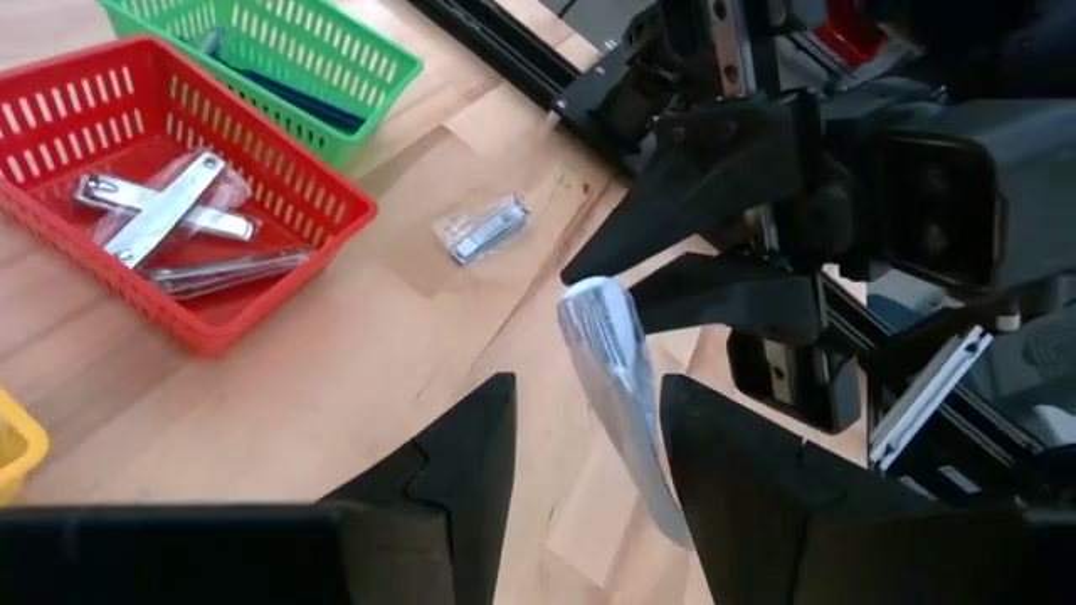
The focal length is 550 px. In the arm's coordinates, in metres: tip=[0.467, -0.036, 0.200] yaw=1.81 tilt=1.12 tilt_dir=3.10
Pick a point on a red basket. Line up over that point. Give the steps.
Red basket: at (110, 108)
Where the gripper would land: (345, 598)
Gap right in the picture ≈ -0.180 m
Gap up in the picture ≈ 0.203 m
Picture right, in the arm's axes = (cos(yaw), sin(yaw)) = (cos(1.81), sin(1.81)) = (-0.237, 0.972)
Picture up, in the arm's axes = (-sin(yaw), cos(yaw)) = (-0.972, -0.237)
Move = gap right * picture right + gap up * picture up = -0.180 * (-0.237, 0.972) + 0.203 * (-0.972, -0.237) = (-0.155, -0.223) m
Goal = tip + move = (0.467, -0.036) + (-0.155, -0.223) = (0.312, -0.259) m
Length of the move = sqrt((-0.155)^2 + (-0.223)^2) = 0.272 m
Lined up before moving (within 0.02 m)? 0.272 >= 0.02, so no
